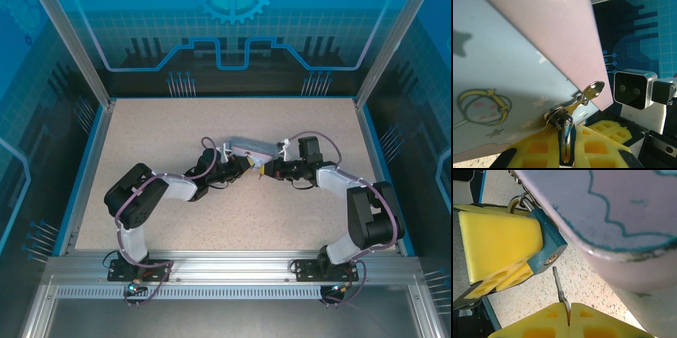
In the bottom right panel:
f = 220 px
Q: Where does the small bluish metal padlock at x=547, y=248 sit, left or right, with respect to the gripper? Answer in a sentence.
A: To reach the small bluish metal padlock at x=547, y=248, the hand has to go left.
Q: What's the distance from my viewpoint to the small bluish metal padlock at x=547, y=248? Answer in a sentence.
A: The distance from the camera to the small bluish metal padlock at x=547, y=248 is 10.0 centimeters.
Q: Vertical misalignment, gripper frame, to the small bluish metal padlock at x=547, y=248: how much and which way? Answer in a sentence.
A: In the eye-in-hand camera, the up/down gap between the gripper's aim and the small bluish metal padlock at x=547, y=248 is 2.2 centimeters up.
